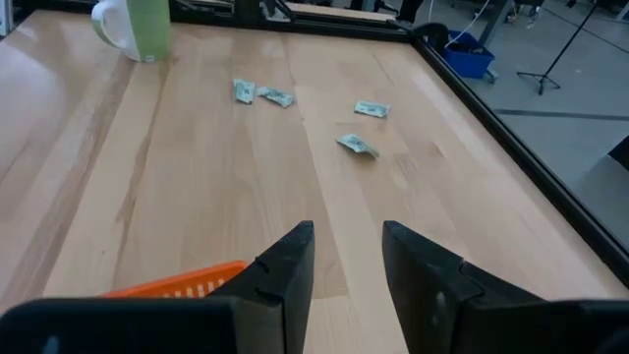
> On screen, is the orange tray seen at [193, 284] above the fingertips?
No.
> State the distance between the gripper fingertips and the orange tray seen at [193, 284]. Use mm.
The fingertips are 144 millimetres from the orange tray.
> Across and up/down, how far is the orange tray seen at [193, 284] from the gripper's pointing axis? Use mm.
Move 91 millimetres to the left and 82 millimetres down.
